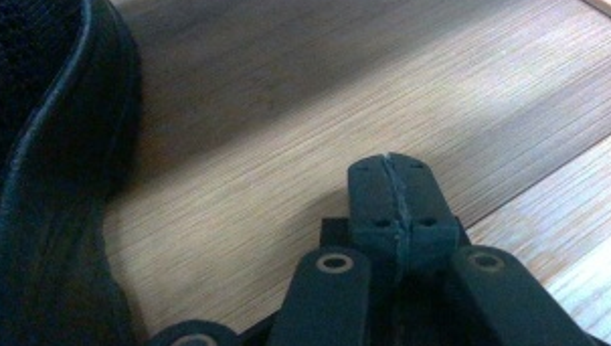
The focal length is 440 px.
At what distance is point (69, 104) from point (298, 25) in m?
0.08

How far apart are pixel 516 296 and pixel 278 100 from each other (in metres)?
0.10

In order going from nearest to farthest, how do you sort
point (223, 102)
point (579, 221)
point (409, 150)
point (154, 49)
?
1. point (579, 221)
2. point (409, 150)
3. point (223, 102)
4. point (154, 49)

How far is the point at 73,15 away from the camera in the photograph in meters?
0.14

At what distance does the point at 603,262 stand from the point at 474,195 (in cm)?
3.4

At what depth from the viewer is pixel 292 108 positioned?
0.14 m

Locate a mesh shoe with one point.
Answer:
(7, 140)

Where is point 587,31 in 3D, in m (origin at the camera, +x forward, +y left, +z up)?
(0.135, -0.091, 0.046)

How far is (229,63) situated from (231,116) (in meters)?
0.03

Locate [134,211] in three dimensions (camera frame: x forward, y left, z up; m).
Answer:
(0.128, 0.048, -0.011)

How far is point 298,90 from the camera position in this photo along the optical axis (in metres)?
0.14

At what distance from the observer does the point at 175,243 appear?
4.72 inches

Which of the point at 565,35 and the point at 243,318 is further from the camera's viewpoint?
the point at 565,35

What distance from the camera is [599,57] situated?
12.8 cm

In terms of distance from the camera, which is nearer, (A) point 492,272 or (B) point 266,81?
(A) point 492,272

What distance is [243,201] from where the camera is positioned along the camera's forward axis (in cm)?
12.4

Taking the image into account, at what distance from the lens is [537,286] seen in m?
0.06

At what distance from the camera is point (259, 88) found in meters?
0.15
